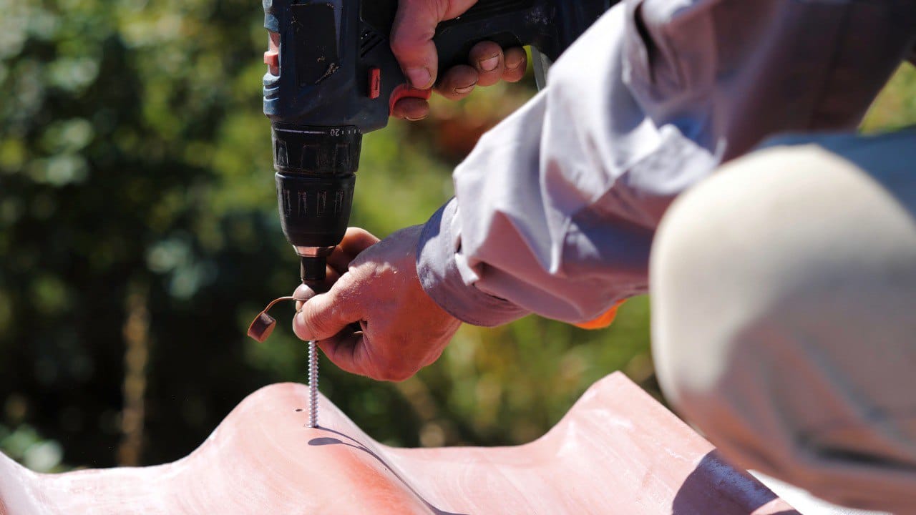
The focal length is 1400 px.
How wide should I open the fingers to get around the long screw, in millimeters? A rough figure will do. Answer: Approx. 6 millimetres.
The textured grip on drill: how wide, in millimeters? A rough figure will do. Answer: Approx. 58 millimetres.
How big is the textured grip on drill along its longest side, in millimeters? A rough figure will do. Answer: Approx. 90 millimetres.
